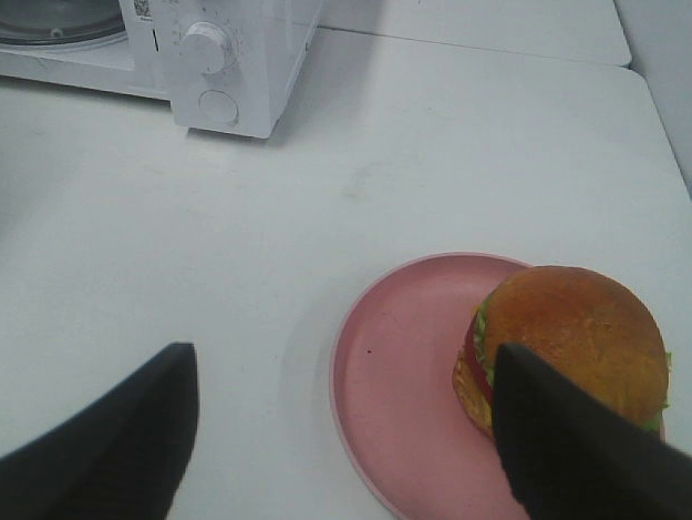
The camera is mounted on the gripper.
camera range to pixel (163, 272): 43.7 cm
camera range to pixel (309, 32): 61.5 cm
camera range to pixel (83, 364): 38.4 cm
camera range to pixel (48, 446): 7.8 cm
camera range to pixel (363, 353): 38.9 cm
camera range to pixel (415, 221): 48.6 cm
